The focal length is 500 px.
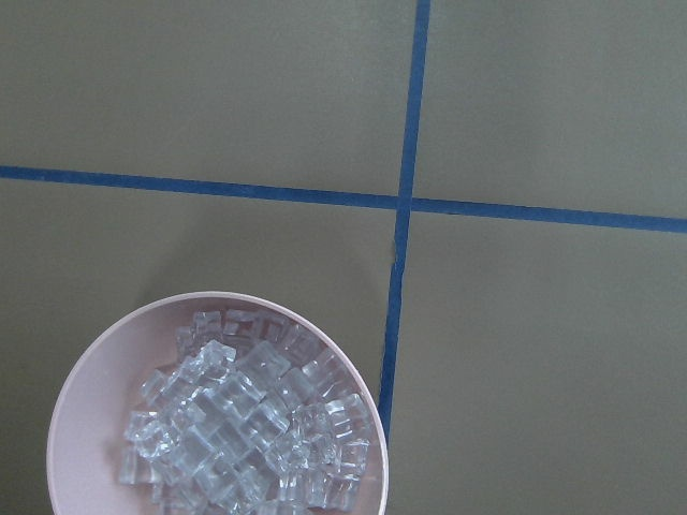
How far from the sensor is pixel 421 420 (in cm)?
37.0

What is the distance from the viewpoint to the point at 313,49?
38.2 centimetres

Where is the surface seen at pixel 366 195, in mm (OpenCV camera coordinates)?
(17, -46, 376)

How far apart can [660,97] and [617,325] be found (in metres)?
0.169

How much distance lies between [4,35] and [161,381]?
0.312 m

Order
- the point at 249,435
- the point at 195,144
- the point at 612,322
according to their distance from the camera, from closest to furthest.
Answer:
the point at 249,435 → the point at 612,322 → the point at 195,144

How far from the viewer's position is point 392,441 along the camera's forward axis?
37.2cm

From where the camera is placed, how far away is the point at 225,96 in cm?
38.7

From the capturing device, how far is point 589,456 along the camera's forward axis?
0.360 metres

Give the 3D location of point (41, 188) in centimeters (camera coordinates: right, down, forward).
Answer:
(-24.4, -5.4, 39.9)

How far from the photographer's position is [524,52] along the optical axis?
368 mm

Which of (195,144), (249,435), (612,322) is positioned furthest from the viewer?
(195,144)

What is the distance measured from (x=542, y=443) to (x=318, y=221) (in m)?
0.233

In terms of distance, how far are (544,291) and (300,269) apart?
18.2cm

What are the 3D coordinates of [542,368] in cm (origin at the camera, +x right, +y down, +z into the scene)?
(14.5, 8.3, 36.4)

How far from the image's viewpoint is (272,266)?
382 mm

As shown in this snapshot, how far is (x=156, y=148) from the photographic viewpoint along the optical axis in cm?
39.1

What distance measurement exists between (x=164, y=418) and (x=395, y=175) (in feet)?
0.780

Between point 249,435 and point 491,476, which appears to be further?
point 491,476

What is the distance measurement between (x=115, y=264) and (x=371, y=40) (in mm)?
265

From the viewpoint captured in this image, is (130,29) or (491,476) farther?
(130,29)

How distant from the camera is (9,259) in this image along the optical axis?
40.0cm
